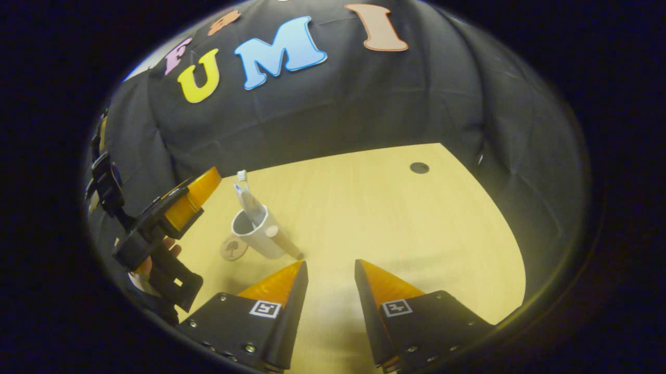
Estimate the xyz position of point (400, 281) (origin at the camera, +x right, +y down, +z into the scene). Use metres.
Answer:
(0.049, 0.076, 0.099)

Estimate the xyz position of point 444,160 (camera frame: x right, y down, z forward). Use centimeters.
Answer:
(34.1, -10.9, 42.6)

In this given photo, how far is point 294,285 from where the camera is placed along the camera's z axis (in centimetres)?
10.0

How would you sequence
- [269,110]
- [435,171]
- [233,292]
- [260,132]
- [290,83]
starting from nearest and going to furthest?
[233,292]
[435,171]
[290,83]
[269,110]
[260,132]

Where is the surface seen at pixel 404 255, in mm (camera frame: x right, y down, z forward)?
(122, 127, 252)

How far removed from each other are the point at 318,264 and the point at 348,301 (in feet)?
0.32

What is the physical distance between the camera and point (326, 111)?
521 millimetres

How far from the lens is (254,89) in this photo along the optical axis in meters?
0.47

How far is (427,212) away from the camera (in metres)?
0.31

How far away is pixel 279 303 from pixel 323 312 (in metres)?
0.19

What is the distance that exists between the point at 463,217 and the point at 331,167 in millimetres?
410

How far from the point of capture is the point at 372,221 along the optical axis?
1.075 feet

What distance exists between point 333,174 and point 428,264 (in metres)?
0.37

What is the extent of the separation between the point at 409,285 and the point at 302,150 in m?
0.63

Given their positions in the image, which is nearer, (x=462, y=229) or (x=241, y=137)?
(x=462, y=229)

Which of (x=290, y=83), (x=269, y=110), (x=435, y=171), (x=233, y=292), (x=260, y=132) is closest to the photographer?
(x=233, y=292)

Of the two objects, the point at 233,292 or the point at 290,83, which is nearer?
the point at 233,292

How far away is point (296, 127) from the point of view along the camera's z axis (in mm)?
571

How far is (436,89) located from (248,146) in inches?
31.87

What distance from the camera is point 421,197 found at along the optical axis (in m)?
0.34

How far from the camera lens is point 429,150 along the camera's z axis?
48.4cm

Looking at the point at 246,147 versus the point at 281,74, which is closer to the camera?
the point at 281,74

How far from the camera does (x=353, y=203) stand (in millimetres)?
381
